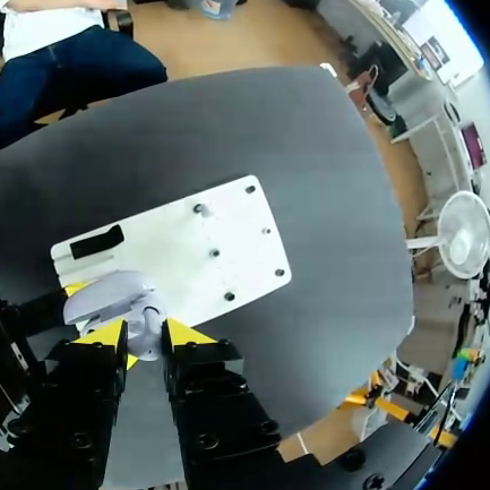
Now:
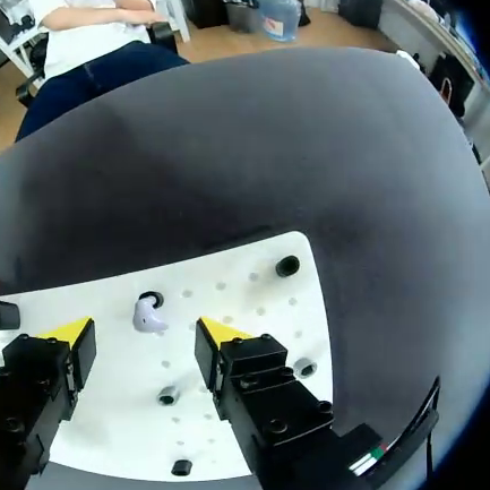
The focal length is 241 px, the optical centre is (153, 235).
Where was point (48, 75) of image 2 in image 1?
[8, 55]
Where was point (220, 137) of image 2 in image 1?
[210, 131]
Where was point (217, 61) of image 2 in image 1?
[202, 79]
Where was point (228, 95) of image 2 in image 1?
[211, 105]
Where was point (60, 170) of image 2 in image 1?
[113, 146]
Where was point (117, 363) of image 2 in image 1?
[183, 248]
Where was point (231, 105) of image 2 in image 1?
[214, 112]
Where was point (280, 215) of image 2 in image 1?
[243, 170]
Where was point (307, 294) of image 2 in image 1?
[260, 203]
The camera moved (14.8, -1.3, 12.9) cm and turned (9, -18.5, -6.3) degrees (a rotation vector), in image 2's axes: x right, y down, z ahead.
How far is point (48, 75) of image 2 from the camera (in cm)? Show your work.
Match in image 1: (8, 55)
Lens distortion: too large to triangulate
Estimated depth ≈ 67.8 cm
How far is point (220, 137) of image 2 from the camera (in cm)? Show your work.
Match in image 1: (210, 131)
Lens distortion: too large to triangulate
Estimated depth ≈ 16.7 cm
